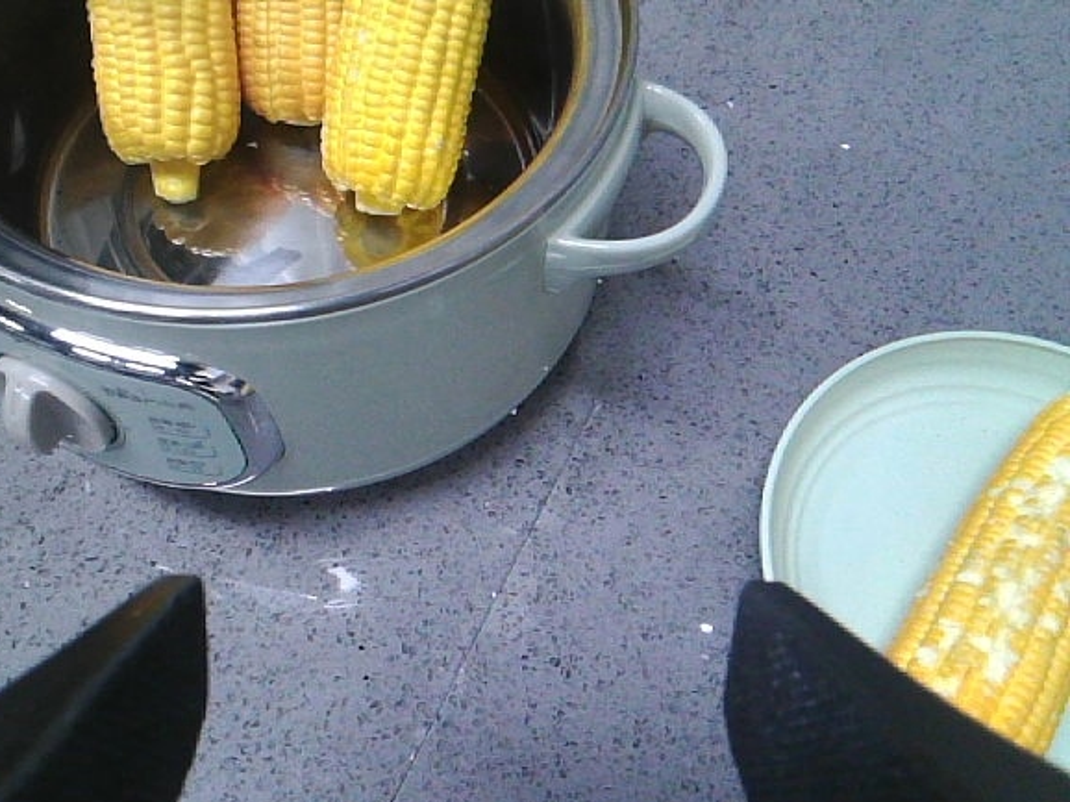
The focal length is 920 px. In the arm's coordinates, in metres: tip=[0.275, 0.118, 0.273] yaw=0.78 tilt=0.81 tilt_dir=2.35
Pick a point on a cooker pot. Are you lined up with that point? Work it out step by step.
Cooker pot: at (319, 375)
Where the gripper would land, going straight down: (466, 770)
Offset right in the picture: about -0.044 m
Offset up in the picture: about 0.096 m
Picture right, in the arm's axes = (cos(yaw), sin(yaw)) = (cos(0.78), sin(0.78)) = (0.711, 0.703)
Picture up, in the arm's axes = (-sin(yaw), cos(yaw)) = (-0.703, 0.711)
Move = offset right * picture right + offset up * picture up = -0.044 * (0.711, 0.703) + 0.096 * (-0.703, 0.711) = (-0.099, 0.037) m
Goal = tip + move = (0.275, 0.118) + (-0.099, 0.037) = (0.176, 0.155) m
Distance to move = sqrt((-0.099)^2 + 0.037^2) = 0.106 m
Lined up (within 0.02 m)? 0.106 >= 0.02, so no
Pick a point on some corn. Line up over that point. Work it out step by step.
Corn: at (167, 63)
Where the gripper would land, going straight down: (466, 770)
Offset right in the picture: about -0.104 m
Offset up in the picture: about 0.211 m
Picture right, in the arm's axes = (cos(yaw), sin(yaw)) = (cos(0.78), sin(0.78)) = (0.711, 0.703)
Picture up, in the arm's axes = (-sin(yaw), cos(yaw)) = (-0.703, 0.711)
Move = offset right * picture right + offset up * picture up = -0.104 * (0.711, 0.703) + 0.211 * (-0.703, 0.711) = (-0.222, 0.077) m
Goal = tip + move = (0.275, 0.118) + (-0.222, 0.077) = (0.053, 0.195) m
Distance to move = sqrt((-0.222)^2 + 0.077^2) = 0.235 m
Already lined up (within 0.02 m)? 0.235 >= 0.02, so no
